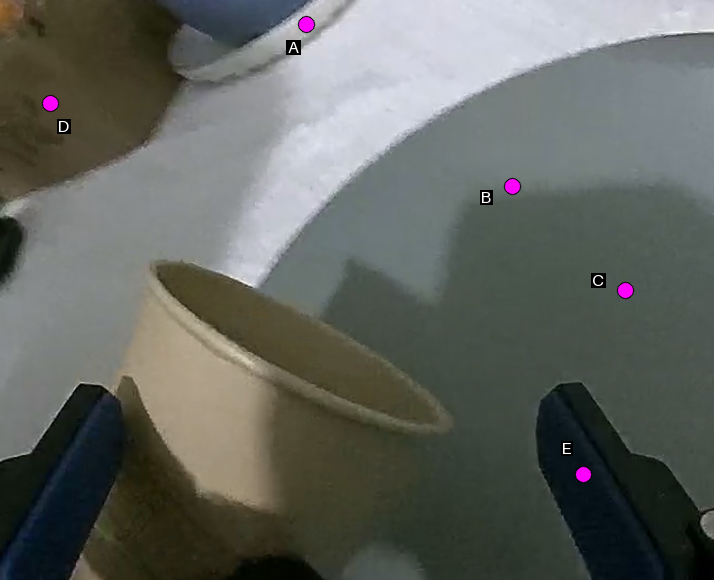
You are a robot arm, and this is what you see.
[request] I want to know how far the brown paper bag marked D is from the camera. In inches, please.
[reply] Somewhere near 17.6 inches.
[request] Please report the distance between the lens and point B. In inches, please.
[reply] Roughly 10.2 inches.
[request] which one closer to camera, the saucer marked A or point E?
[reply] It looks like point E is nearer.
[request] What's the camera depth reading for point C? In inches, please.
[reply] 8.0 inches, roughly.
